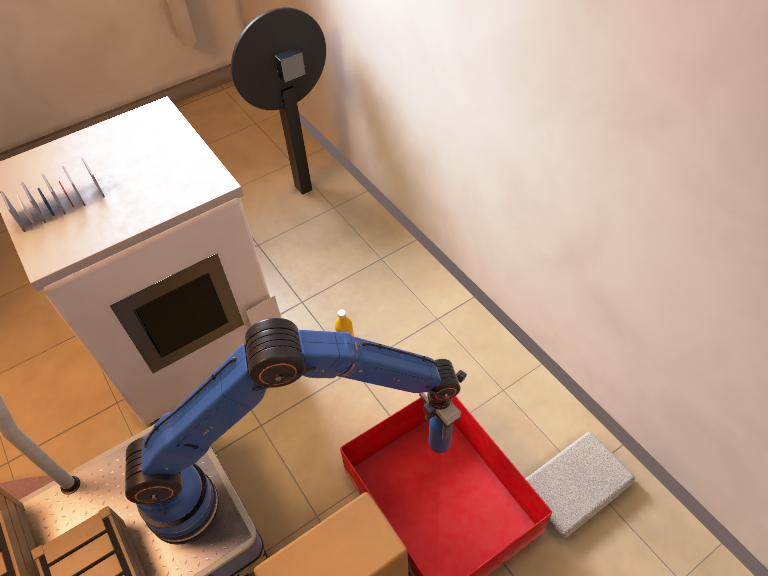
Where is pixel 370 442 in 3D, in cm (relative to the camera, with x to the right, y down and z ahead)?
(-4.7, 54.3, 221.2)

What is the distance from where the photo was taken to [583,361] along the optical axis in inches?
91.71

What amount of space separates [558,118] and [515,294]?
0.86 m

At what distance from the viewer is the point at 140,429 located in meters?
2.40

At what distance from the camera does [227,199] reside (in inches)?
75.71

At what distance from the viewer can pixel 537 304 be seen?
241.2cm

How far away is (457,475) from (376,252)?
111.2cm

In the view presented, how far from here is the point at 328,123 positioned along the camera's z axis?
331.6 centimetres

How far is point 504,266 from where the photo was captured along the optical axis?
248.5cm

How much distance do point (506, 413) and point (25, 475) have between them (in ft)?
5.87

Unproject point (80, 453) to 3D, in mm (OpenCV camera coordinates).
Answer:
(-1132, 617, 2347)

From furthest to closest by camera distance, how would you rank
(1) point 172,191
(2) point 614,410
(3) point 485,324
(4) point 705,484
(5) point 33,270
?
(3) point 485,324
(2) point 614,410
(4) point 705,484
(1) point 172,191
(5) point 33,270

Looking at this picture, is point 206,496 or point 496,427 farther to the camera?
point 496,427

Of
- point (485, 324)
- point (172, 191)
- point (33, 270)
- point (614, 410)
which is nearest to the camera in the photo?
point (33, 270)

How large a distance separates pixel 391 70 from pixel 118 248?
1.29 meters

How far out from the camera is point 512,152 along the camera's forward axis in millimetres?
2089

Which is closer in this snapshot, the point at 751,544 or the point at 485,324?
the point at 751,544

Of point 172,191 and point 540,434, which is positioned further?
point 540,434

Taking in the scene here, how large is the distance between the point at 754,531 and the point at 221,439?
1820mm

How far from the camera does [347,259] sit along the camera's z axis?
2.89m

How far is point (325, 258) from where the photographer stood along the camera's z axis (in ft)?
9.51

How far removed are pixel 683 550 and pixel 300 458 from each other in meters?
1.32

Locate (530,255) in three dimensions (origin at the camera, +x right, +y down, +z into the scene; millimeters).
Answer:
(533, -118, 2291)
